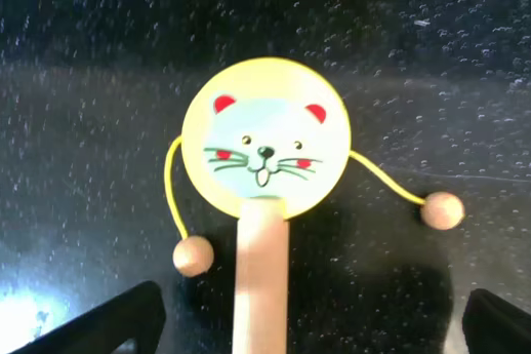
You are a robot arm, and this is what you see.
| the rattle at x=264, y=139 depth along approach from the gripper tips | 1.5 centimeters. |
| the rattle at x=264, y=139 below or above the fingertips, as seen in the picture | Above. |
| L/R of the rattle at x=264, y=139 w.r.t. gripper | Left. |
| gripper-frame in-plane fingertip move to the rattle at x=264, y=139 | Left by 1.4 centimeters, then up by 4.2 centimeters. |
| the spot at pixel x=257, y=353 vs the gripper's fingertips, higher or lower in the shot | Lower. |
